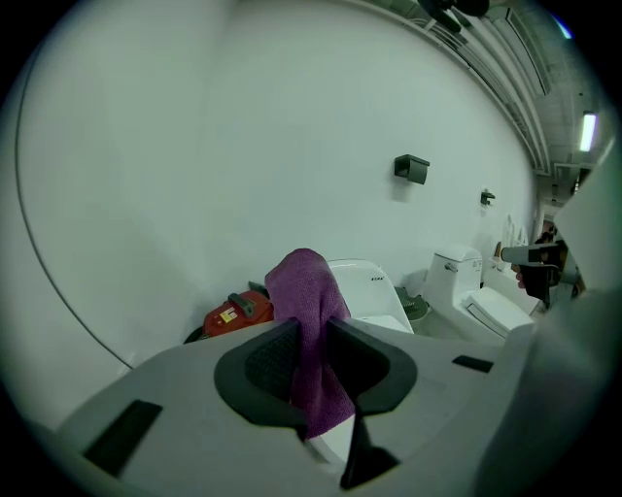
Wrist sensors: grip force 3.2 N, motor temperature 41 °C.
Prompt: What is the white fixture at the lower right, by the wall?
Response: A toilet

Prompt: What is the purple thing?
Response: It is a cloth.

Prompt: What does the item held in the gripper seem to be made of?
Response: Soft fabric

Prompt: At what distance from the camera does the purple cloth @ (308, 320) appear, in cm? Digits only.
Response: 9.5

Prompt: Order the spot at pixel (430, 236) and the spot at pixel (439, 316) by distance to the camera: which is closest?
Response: spot at pixel (439, 316)

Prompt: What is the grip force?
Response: 3.2 N

